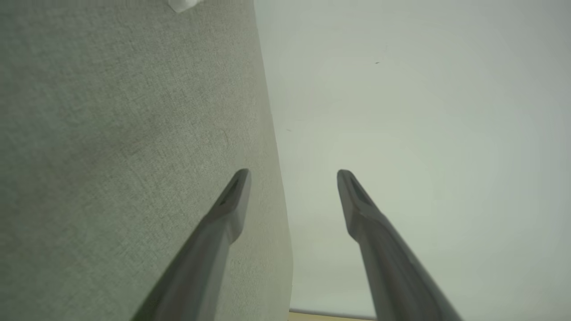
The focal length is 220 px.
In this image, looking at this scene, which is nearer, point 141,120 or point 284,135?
point 141,120

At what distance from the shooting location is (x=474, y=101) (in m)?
0.563

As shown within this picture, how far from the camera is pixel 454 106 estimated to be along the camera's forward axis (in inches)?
22.73

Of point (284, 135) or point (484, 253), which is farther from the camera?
point (484, 253)

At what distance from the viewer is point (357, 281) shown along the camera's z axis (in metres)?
1.137

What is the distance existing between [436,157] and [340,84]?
389mm

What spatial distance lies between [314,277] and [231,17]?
1.206m

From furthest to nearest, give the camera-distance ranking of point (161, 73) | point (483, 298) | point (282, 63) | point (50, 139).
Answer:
1. point (483, 298)
2. point (282, 63)
3. point (161, 73)
4. point (50, 139)

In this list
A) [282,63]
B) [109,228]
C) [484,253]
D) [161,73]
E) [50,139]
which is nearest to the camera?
[50,139]

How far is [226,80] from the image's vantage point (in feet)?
0.734

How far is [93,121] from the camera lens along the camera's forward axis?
104 mm

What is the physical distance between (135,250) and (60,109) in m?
0.087

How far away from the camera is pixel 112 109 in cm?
11.2

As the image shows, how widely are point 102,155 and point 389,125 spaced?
0.676m

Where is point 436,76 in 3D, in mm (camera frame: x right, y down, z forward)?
(393, -247, 544)

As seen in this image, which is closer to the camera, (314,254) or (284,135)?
(284,135)

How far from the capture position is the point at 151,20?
0.429 feet

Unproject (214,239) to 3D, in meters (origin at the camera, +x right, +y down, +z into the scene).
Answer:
(-0.024, 0.023, 0.071)

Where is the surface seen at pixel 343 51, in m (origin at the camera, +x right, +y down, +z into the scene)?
(0.146, -0.305, 0.538)

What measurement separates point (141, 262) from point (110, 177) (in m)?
0.059

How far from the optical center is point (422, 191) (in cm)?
74.6

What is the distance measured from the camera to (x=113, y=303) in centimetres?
11.7

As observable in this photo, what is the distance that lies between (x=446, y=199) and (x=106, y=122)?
93.0 cm
